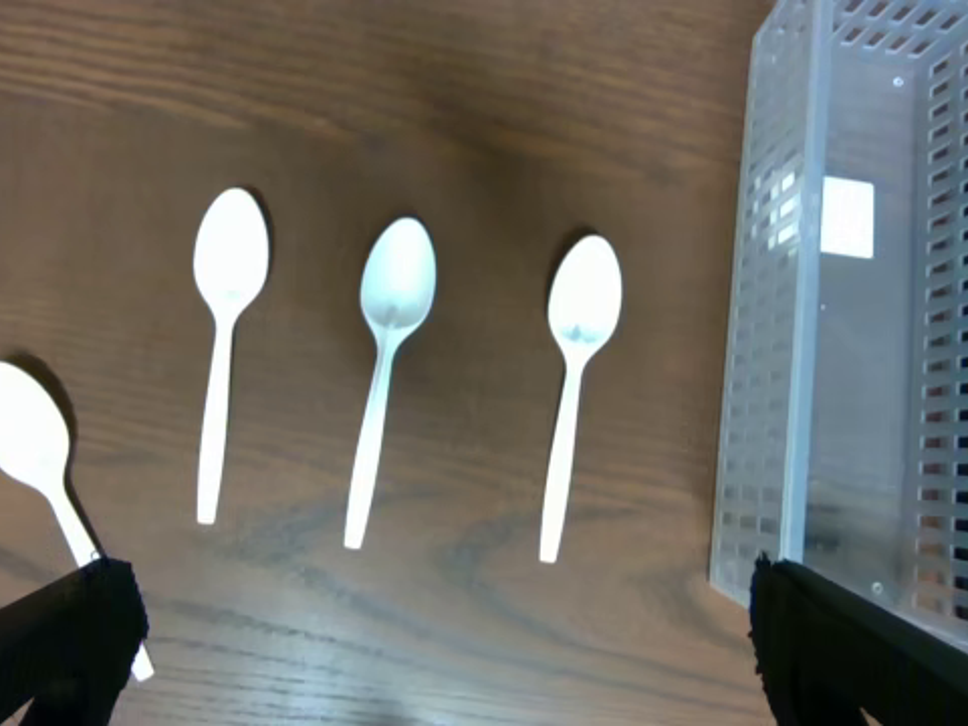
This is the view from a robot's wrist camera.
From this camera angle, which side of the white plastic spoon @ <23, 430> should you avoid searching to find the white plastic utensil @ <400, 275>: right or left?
left
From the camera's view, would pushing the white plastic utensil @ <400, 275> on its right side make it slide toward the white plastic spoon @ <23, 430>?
yes
